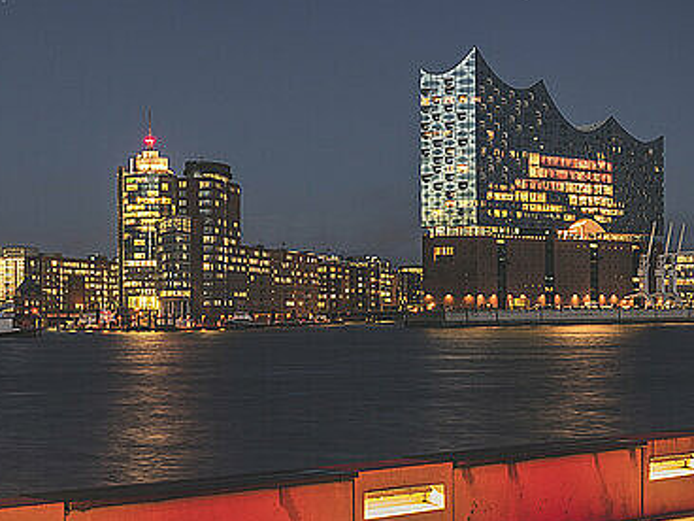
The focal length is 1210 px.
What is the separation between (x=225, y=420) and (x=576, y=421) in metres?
15.0

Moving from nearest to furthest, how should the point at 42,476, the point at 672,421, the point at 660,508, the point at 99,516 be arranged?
the point at 99,516
the point at 660,508
the point at 42,476
the point at 672,421

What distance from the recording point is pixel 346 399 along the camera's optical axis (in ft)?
218

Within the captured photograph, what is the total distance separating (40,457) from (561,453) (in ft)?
95.2

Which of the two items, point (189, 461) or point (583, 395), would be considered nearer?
point (189, 461)

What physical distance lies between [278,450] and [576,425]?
14.9m

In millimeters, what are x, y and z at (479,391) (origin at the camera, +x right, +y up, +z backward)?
(7791, -7718, -72049)

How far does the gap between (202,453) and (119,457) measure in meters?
2.84

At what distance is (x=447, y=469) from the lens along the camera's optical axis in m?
11.3

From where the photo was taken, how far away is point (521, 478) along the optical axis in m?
11.8

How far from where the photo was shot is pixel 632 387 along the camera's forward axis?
253 ft

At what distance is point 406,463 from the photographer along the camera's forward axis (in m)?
11.1

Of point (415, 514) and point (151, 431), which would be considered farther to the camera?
point (151, 431)

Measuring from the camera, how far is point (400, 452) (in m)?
40.6

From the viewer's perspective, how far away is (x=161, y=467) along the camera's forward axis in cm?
3621

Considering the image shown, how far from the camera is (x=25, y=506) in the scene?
8767mm

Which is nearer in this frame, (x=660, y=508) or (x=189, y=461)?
(x=660, y=508)

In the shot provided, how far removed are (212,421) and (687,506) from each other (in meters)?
40.8

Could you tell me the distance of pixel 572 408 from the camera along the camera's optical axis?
5862 centimetres

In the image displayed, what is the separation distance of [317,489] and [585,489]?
11.0ft

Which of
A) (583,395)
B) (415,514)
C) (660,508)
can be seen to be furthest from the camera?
(583,395)

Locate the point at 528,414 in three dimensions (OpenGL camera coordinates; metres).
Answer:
(8.24, -6.99, -55.77)

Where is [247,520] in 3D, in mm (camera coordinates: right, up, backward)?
(-808, -2120, -9878)
